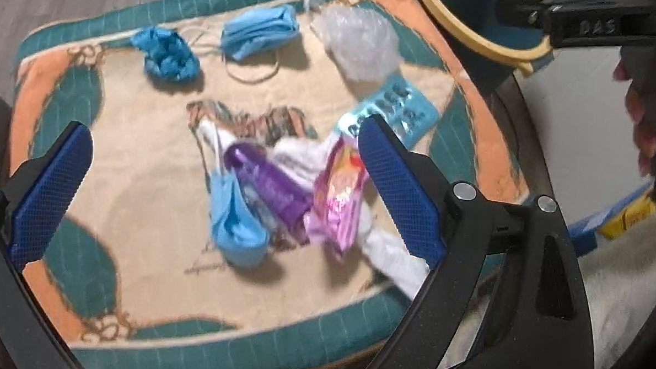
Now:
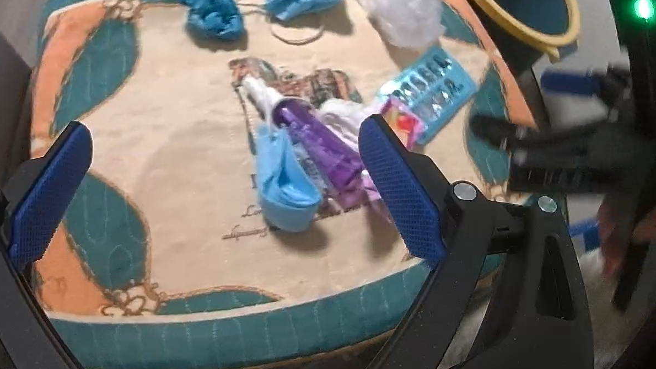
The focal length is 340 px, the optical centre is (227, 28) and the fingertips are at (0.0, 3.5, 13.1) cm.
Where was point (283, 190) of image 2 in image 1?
[233, 230]
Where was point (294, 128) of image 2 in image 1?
[245, 170]
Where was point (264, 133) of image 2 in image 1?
[216, 176]
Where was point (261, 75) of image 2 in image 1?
[216, 117]
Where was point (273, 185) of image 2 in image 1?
[221, 228]
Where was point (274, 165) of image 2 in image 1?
[224, 207]
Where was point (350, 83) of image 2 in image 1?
[305, 119]
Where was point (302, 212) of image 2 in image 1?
[253, 250]
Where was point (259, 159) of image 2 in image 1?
[213, 200]
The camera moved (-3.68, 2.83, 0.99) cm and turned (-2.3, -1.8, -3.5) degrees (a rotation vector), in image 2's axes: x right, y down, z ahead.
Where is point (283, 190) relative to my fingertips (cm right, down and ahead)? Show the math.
Same point in image 1: (233, 230)
Lens distortion: too large to triangulate
Depth ≈ 21.7 cm
Right of the camera ≈ 3.9 cm
Down from the camera ≈ 11.3 cm
Offset = (right, down, depth) - fingertips = (3.9, 11.3, 21.7) - (0.0, 3.5, 13.1) = (3.9, 7.8, 8.6) cm
If I closed now, would that point be between the fingertips? no
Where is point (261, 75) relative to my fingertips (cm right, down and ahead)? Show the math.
Same point in image 1: (216, 117)
Lens distortion: small
Without the rotation = (216, 117) rotated by (2.3, 1.8, 3.5) degrees = (222, 102)
Disparity in x = 222 - 261 = -39 px
Pixels from centre = 222 - 227 = -5 px
Depth = (focal length * move right - pixels from centre * move ahead) / disparity = (340 * (-3.68) - (-5) * 0.99) / (-39) = (-1251.2 - (-4.95)) / (-39) = -1246.25 / (-39) = 32.0 cm
Right of the camera = (x - centre x) * depth / focal length = (261 - 227) * 32.0 / 340 = 3.2 cm
Down from the camera = (y - centre y) * depth / focal length = (75 - 28) * 32.0 / 340 = 4.4 cm
Offset = (right, down, depth) - fingertips = (3.2, 4.4, 32.0) - (0.0, 3.5, 13.1) = (3.2, 0.9, 18.9) cm
If I closed now, would that point be between the fingertips? no
